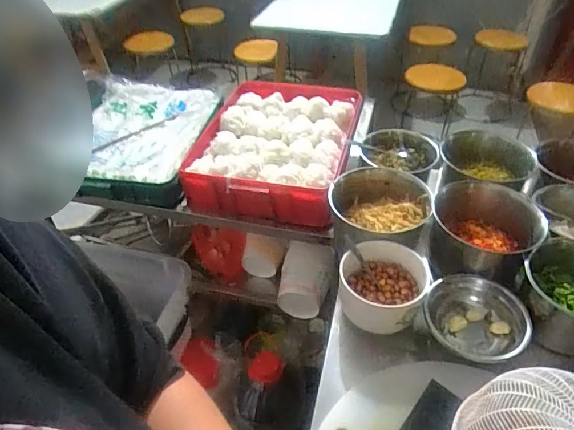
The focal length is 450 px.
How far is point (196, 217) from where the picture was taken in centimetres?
110.0

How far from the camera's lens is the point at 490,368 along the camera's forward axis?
657mm

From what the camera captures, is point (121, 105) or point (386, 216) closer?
point (386, 216)

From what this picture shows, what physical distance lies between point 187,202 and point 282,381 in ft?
1.813

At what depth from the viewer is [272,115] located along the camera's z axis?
1.250 metres

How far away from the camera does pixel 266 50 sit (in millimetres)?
2654

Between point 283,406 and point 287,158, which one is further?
point 283,406

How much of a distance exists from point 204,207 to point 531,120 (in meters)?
1.981

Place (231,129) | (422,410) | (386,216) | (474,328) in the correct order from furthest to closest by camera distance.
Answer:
(231,129)
(386,216)
(474,328)
(422,410)

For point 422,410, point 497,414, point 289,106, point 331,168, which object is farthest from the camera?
point 289,106

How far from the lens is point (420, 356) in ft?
2.291

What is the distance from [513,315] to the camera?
0.707 m

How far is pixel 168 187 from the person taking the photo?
1.054 metres

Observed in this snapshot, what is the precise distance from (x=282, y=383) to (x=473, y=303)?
0.670 m

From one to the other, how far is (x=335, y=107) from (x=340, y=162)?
27.2cm

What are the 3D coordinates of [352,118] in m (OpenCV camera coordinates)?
(0.172, -0.255, 1.189)

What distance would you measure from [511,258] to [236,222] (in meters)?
0.584

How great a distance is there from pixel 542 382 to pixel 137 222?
3.907ft

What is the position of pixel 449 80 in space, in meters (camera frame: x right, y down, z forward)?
(0.801, -0.663, 2.218)

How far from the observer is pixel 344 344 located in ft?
2.343

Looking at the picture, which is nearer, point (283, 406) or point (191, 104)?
point (283, 406)

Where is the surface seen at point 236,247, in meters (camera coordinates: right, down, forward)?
(-0.144, 0.093, 1.284)

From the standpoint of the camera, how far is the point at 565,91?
2226 millimetres
